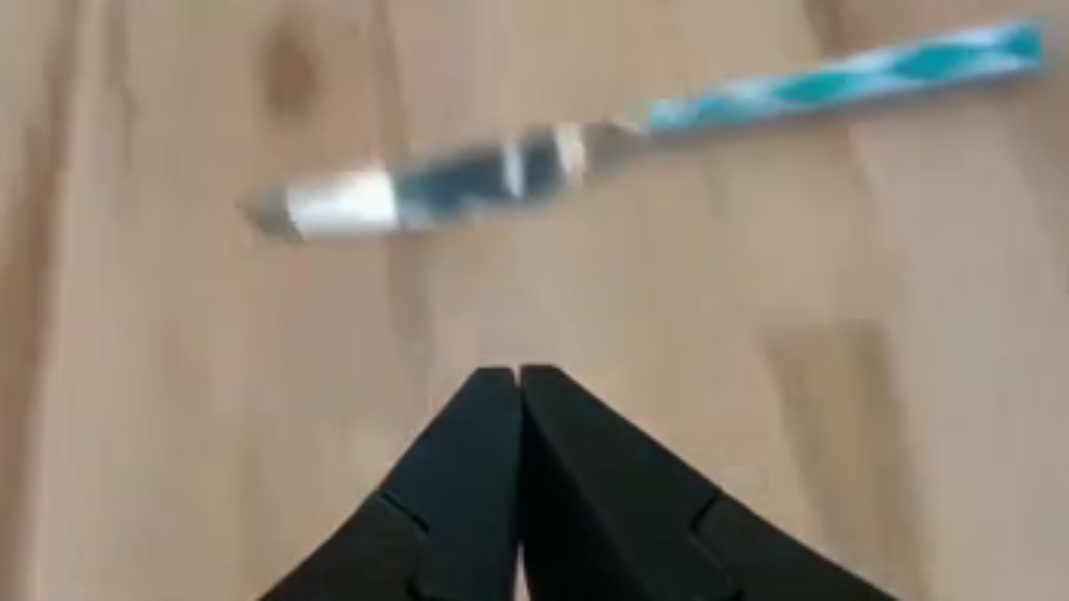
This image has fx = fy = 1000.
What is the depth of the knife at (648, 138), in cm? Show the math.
Actual span: about 22.6 cm
Endpoints: (260, 229), (1042, 47)
Apparent span = sqrt((1042 - 260)^2 + (229 - 47)^2) = 803 px
Distance = focal length * actual span / apparent span = 1000 * 22.6 / 803 = 28.1 cm
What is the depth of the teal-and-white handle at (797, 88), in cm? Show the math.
Actual span: about 11.6 cm
Endpoints: (643, 117), (1041, 44)
Apparent span = sqrt((1041 - 643)^2 + (117 - 44)^2) = 405 px
Distance = focal length * actual span / apparent span = 1000 * 11.6 / 405 = 28.6 cm
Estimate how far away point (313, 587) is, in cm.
6.1
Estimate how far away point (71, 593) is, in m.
0.225
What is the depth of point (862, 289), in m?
0.256
